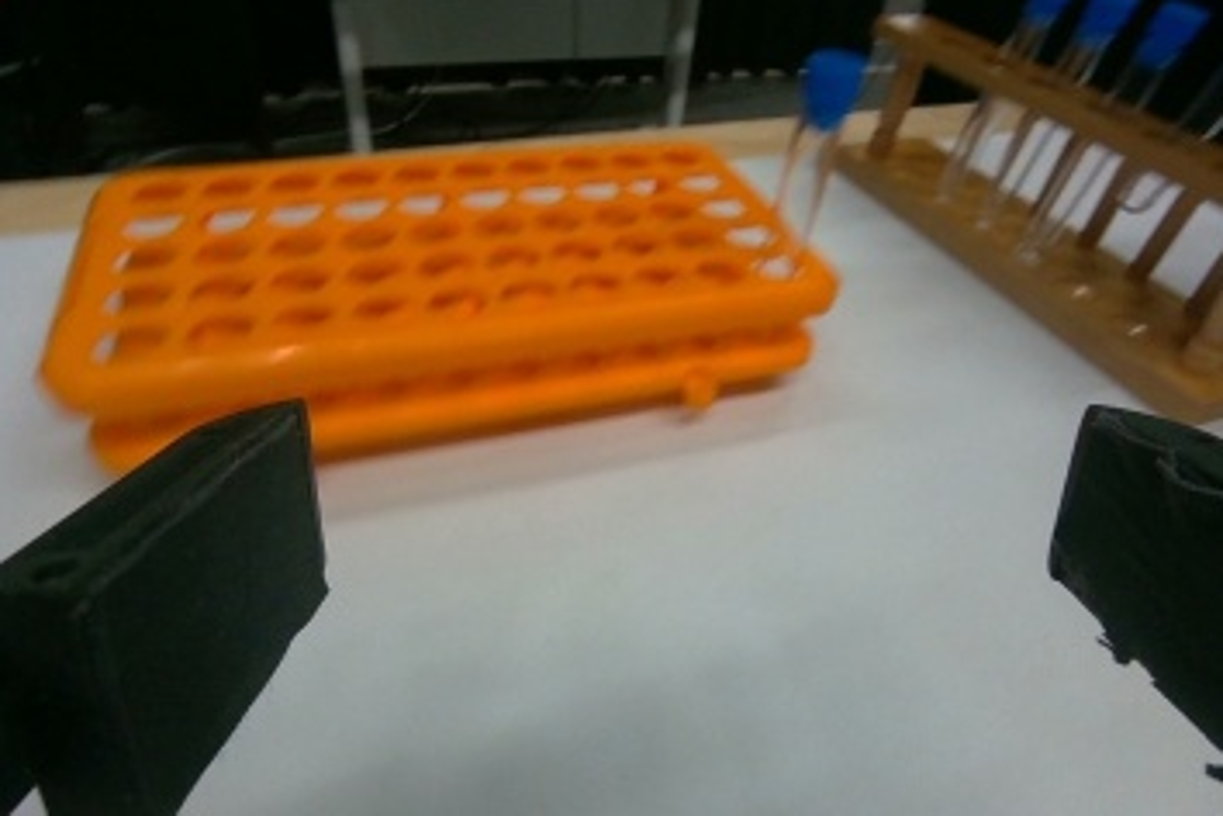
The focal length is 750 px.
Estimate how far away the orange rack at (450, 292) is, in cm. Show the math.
Actual span ≈ 23.9 cm
Opposite edges: (57, 324), (829, 274)
Span in the image = √((829 - 57)² + (324 - 274)²) = 774 px
Distance = focal length · actual span / span in the image = 750 · 23.9 / 774 = 23.2 cm
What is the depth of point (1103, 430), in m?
0.079
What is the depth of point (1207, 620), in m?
0.068
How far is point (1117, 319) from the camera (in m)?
0.325
